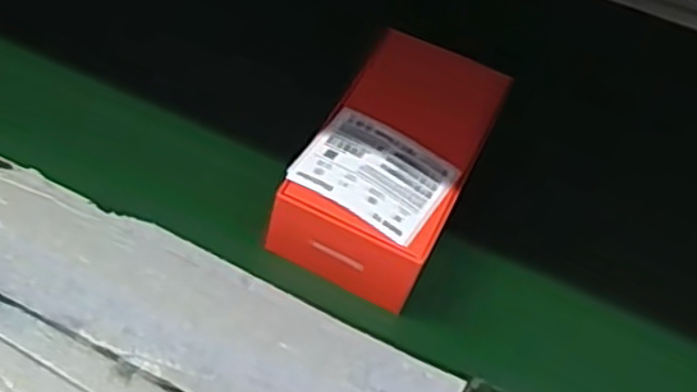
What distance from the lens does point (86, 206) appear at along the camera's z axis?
49.2cm

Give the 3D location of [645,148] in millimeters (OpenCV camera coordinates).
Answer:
(296, -48, 887)

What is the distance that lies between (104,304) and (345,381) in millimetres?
143

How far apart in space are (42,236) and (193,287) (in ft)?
0.316

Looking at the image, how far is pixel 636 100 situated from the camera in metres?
0.864

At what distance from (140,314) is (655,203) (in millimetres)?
634

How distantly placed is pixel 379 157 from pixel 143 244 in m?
0.151

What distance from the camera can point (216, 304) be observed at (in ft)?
1.522

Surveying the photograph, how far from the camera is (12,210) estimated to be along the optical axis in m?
0.470

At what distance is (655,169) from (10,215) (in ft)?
2.200

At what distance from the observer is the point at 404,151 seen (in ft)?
1.648

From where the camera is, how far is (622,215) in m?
0.920

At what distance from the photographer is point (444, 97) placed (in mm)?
550

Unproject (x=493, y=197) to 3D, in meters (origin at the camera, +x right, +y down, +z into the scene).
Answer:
(0.151, 0.002, 0.908)

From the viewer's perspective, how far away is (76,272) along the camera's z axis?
0.460 m

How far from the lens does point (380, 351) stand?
46.5cm

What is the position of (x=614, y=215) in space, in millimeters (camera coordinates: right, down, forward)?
(277, 21, 920)

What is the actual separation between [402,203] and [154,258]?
0.149 m
